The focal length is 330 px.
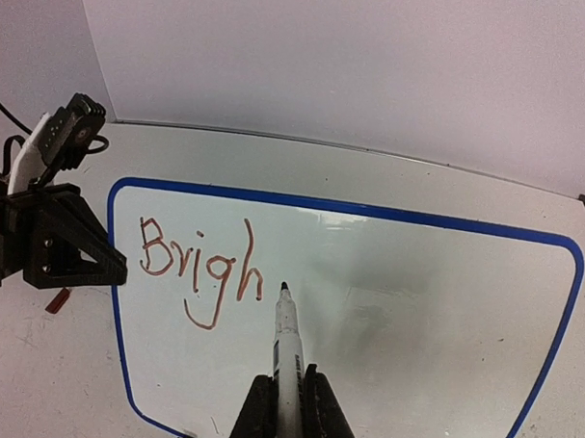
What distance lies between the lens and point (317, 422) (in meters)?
0.066

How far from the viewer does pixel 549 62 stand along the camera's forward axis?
365 mm

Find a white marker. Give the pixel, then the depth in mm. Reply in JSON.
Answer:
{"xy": [287, 351], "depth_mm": 109}

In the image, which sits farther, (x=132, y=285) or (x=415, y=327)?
(x=132, y=285)

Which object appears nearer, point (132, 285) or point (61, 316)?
point (132, 285)

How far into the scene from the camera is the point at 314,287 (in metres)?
0.181

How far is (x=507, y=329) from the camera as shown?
15.7 centimetres

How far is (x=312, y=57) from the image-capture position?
1.761 feet

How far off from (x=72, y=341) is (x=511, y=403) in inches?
17.42

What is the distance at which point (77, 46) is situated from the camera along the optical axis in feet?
2.153

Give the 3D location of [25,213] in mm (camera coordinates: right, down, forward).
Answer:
(-191, -5, 185)

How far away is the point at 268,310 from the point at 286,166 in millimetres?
390

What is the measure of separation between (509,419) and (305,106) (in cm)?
58.1

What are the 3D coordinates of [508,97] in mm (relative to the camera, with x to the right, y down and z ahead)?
(350, -197, 437)

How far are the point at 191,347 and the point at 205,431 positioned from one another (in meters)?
0.081

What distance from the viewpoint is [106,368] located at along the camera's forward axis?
0.987 feet

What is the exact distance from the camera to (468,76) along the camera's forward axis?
17.59 inches

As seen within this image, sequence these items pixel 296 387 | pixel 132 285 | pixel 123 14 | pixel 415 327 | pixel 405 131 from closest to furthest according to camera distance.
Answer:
pixel 296 387
pixel 415 327
pixel 132 285
pixel 405 131
pixel 123 14
